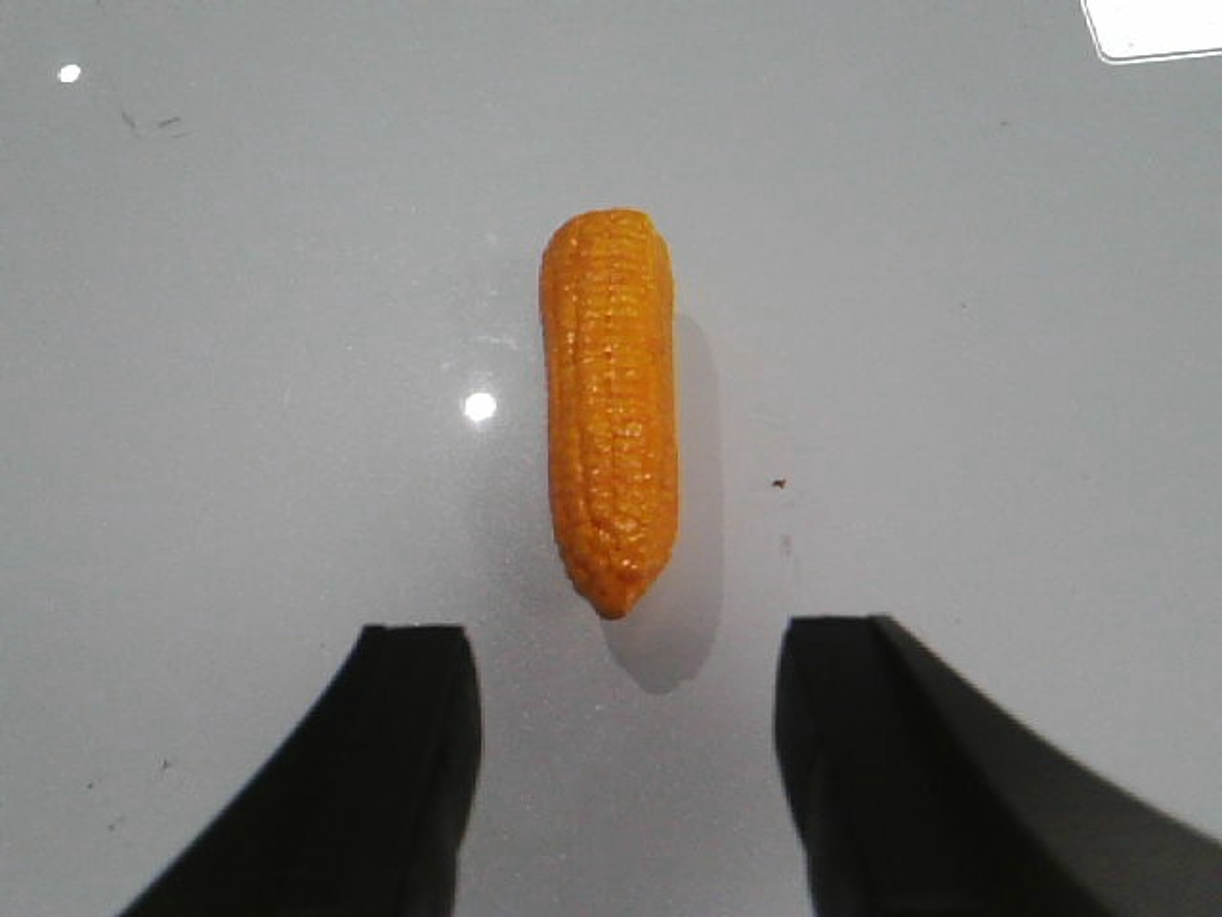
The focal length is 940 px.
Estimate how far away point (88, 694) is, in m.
0.299
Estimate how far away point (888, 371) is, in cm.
31.8
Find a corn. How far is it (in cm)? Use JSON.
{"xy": [604, 276], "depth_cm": 29.4}
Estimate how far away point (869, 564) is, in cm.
28.8
